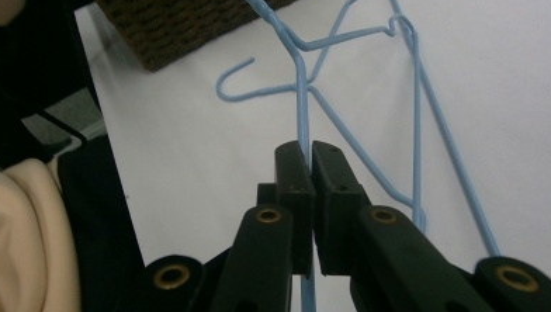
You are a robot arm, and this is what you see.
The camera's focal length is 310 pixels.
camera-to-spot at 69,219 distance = 32.6 centimetres.
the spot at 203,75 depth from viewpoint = 33.8 centimetres.
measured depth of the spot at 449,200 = 20.9 centimetres.
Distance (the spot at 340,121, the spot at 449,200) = 10.2 centimetres.
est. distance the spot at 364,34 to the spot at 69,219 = 36.8 centimetres.
